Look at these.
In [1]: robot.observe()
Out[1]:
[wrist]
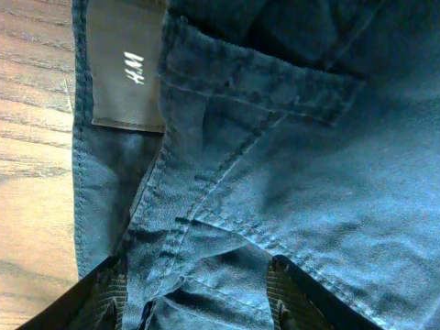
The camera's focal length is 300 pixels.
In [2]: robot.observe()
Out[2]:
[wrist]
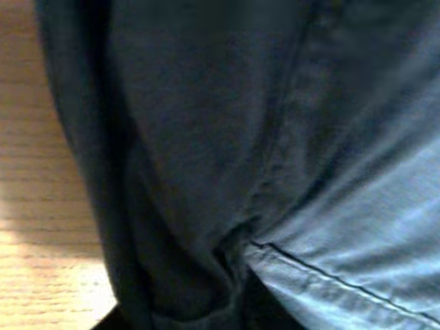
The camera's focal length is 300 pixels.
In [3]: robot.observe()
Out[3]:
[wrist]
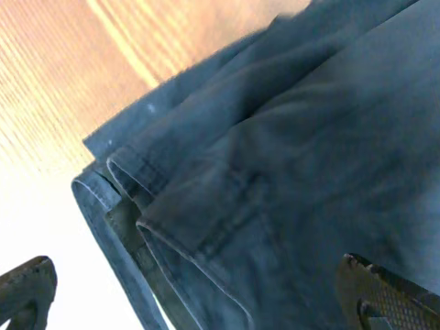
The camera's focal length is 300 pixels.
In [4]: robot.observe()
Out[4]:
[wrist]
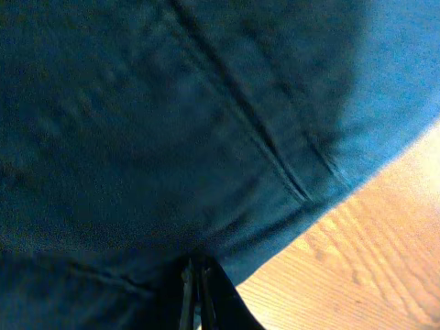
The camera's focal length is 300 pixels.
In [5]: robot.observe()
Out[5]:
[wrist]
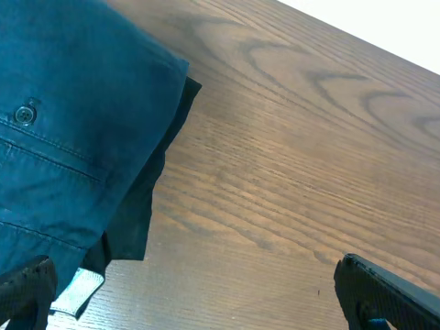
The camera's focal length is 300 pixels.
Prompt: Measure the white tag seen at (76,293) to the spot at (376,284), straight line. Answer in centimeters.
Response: Around 25.2 cm, point to point.

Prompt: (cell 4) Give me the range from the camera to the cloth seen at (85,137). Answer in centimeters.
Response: Its depth is about 15.5 cm.

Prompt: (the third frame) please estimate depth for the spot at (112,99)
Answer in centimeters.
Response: 24.0 cm, roughly.

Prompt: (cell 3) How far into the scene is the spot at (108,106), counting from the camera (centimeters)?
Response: Roughly 23.8 cm from the viewpoint.

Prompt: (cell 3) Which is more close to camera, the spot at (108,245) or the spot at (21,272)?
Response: The spot at (21,272), it seems.

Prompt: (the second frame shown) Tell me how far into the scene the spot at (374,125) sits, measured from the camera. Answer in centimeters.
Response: Depth: 9.2 cm.

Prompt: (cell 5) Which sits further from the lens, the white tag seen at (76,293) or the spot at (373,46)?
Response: The spot at (373,46) is further.

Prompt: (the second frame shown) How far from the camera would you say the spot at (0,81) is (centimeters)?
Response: Close to 6.3 cm.

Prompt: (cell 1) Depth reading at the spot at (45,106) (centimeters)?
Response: Looks like 10.1 cm.

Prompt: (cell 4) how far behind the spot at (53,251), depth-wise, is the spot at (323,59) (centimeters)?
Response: About 7.1 cm further away.

